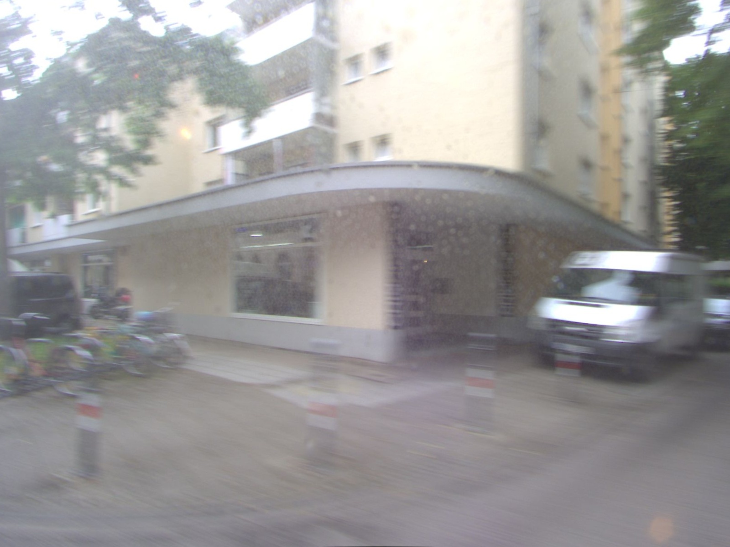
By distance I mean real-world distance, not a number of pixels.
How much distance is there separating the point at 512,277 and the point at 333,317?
4.92 m

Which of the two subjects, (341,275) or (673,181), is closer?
(341,275)

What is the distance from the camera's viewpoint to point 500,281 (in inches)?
455

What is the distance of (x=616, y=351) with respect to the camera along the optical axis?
7278 mm

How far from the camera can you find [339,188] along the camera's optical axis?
751 centimetres

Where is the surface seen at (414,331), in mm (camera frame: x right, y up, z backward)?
(1365, -1514, -12089)

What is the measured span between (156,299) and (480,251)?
1019 centimetres

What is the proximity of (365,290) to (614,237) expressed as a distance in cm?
959

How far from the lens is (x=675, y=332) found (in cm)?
848

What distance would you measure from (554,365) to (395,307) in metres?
3.49

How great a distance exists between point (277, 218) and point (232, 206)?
1512 millimetres

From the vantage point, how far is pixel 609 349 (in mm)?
7302

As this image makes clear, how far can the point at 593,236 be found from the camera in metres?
13.8

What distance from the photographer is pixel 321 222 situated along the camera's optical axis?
31.5 ft

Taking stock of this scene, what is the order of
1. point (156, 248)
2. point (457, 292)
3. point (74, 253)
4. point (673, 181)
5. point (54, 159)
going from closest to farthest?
point (54, 159) → point (457, 292) → point (156, 248) → point (74, 253) → point (673, 181)

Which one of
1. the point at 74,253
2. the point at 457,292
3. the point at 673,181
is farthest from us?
the point at 673,181

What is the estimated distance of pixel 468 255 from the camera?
1226 centimetres

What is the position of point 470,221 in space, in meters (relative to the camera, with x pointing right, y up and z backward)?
(2.57, 1.21, -10.81)

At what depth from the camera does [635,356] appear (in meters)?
7.32

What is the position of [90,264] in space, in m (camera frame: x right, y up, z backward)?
(-13.07, 0.43, -21.68)

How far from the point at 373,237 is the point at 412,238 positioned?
16.1 ft

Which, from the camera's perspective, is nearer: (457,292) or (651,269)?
(651,269)

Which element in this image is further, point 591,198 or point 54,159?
point 591,198
